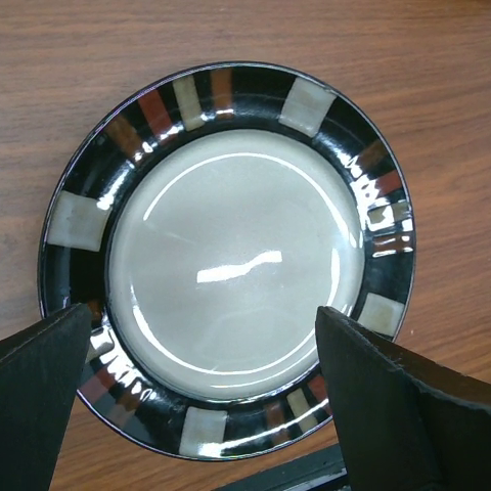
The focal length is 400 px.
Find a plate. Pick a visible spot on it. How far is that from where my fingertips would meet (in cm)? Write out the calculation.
Where the fingertips would meet: at (202, 314), depth ~ 14.8 cm
Plate: at (234, 202), depth ~ 22.9 cm
Forward = object depth - fingertip depth = 22.9 - 14.8 = 8.1 cm
Right of the fingertips ~ 1.4 cm
Down from the fingertips ~ -5.1 cm
Distance = sqrt(forward**2 + right**2 + down**2) = sqrt(8.1**2 + 1.4**2 + (-5.1)**2) = 9.7 cm
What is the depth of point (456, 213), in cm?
30.0
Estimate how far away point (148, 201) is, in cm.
21.0
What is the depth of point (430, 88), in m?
0.275
